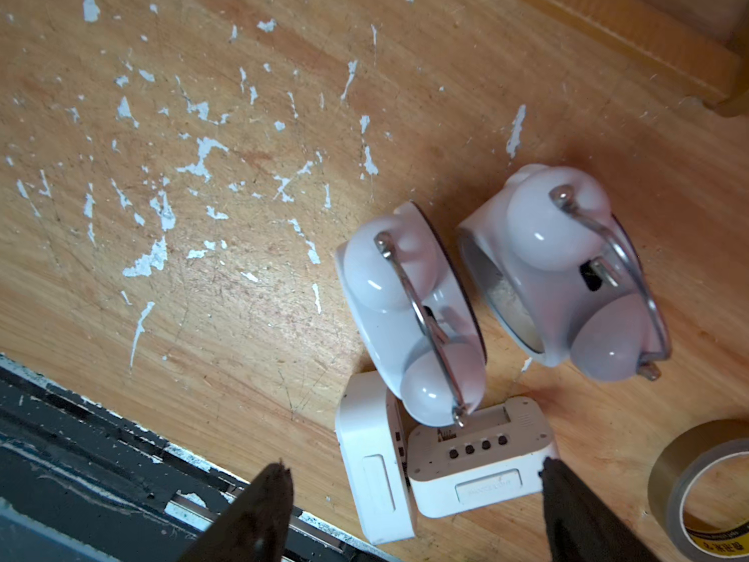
range to the tape roll seen at [743, 545] from gripper tips: 31 centimetres
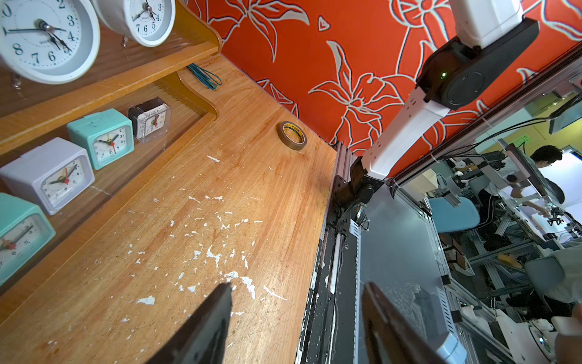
range to the teal clock seen at [102, 132] from gripper tips: 32 centimetres
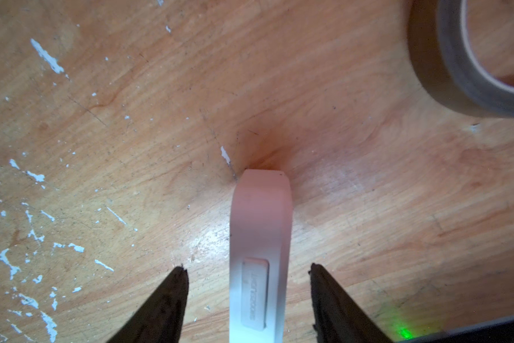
range to the brown tape roll seen at [451, 73] from gripper tips: 14 centimetres
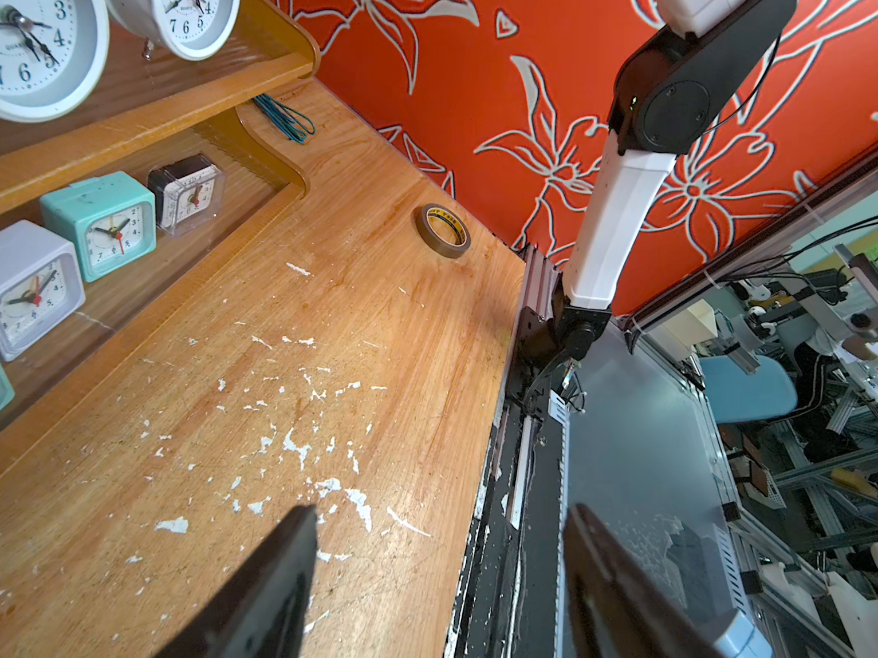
range to the teal clock seen at [98, 213] from gripper tips: 31 centimetres
